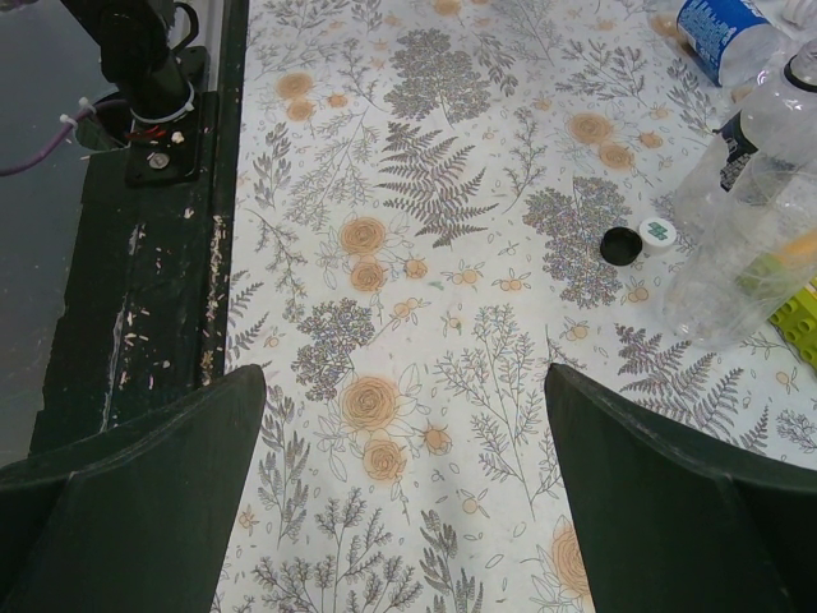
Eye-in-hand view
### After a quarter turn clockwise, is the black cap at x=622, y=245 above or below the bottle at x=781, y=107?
Above.

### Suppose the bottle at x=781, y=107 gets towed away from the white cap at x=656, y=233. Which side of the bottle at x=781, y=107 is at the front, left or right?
Right.

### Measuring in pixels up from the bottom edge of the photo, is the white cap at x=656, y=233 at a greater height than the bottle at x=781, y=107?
No.

